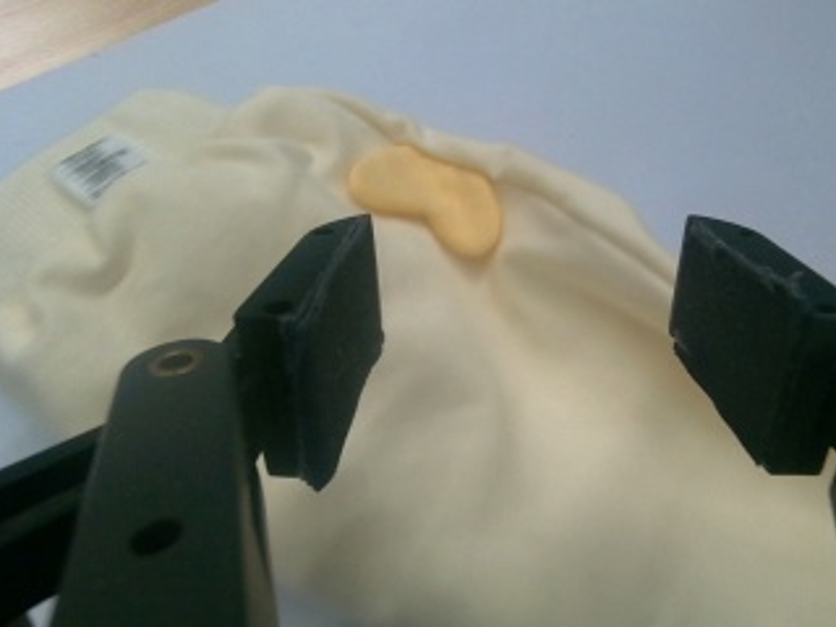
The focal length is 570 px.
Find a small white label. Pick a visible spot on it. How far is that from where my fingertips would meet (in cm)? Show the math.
Where the fingertips would meet: pixel (513, 289), depth ≈ 10.8 cm
Small white label: pixel (97, 165), depth ≈ 14.1 cm
Forward = object depth - fingertip depth = 14.1 - 10.8 = 3.3 cm
Right of the fingertips ≈ -10.2 cm
Down from the fingertips ≈ -3.2 cm
Distance = sqrt(forward^2 + right^2 + down^2) = sqrt(3.3^2 + (-10.2)^2 + (-3.2)^2) = 11.2 cm
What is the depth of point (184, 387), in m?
0.071
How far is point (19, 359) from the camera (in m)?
0.111
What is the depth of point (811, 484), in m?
0.161
